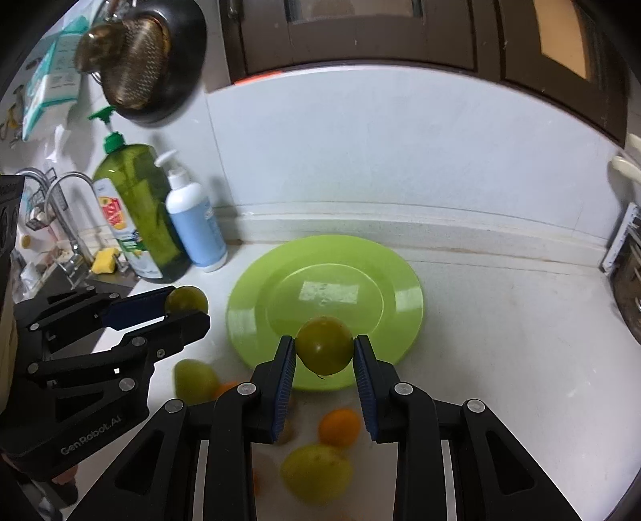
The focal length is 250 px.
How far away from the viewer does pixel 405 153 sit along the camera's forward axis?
0.268m

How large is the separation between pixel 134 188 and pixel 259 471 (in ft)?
1.147

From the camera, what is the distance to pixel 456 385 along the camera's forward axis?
0.637 ft

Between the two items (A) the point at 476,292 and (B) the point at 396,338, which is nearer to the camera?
(B) the point at 396,338

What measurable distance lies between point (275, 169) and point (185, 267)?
210 millimetres

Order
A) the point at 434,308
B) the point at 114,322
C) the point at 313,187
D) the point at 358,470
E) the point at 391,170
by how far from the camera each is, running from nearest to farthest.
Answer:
1. the point at 114,322
2. the point at 358,470
3. the point at 434,308
4. the point at 391,170
5. the point at 313,187

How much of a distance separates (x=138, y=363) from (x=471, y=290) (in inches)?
13.10

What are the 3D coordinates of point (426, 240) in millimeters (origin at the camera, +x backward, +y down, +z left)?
(-331, -50, -147)

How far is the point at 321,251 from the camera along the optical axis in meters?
0.333

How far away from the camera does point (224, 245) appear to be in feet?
1.144

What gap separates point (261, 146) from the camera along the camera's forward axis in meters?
0.294

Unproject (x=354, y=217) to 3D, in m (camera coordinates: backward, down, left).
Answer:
(-0.335, -0.080, -0.044)

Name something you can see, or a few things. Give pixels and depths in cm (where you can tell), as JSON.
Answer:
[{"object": "small green fruit", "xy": [186, 300], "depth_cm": 13.2}, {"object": "green apple", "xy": [317, 473], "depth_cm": 12.2}, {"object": "green dish-soap bottle", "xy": [140, 217], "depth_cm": 26.0}, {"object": "white-and-blue pump bottle", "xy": [196, 229], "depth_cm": 29.6}, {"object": "tap", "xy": [78, 246]}, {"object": "lime-green plate", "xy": [401, 289], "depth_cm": 27.0}]

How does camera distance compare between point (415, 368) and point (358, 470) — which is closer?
point (358, 470)

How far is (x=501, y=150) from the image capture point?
22.5cm

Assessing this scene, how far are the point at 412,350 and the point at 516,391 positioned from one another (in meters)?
0.128

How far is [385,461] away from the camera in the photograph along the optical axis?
0.155 meters

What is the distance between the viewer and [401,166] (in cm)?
28.1
